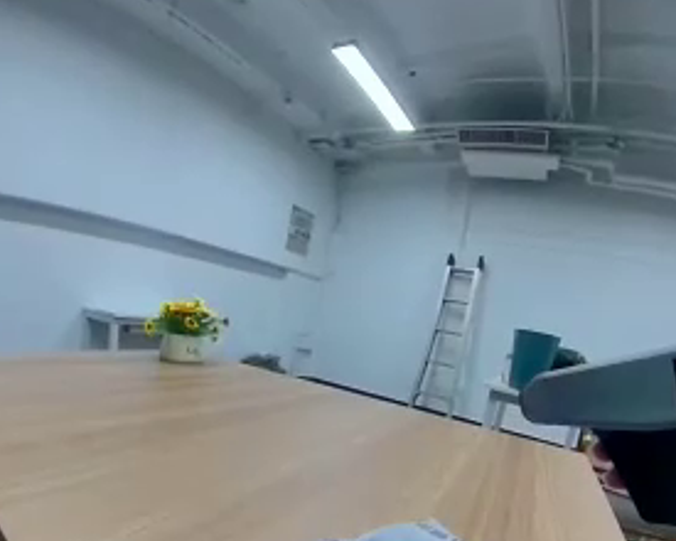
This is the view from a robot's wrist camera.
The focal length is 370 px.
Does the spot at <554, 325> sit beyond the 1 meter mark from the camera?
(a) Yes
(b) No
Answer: (a) Yes
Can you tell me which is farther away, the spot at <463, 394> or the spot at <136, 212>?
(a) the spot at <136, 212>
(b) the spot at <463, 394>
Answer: (b) the spot at <463, 394>
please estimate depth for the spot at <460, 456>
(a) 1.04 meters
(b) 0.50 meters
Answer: (b) 0.50 meters
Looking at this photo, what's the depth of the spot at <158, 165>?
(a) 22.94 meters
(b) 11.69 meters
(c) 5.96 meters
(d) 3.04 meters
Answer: (d) 3.04 meters
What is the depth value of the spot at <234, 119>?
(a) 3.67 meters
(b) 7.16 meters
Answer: (a) 3.67 meters
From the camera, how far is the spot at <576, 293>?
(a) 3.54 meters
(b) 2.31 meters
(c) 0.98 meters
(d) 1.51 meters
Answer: (a) 3.54 meters
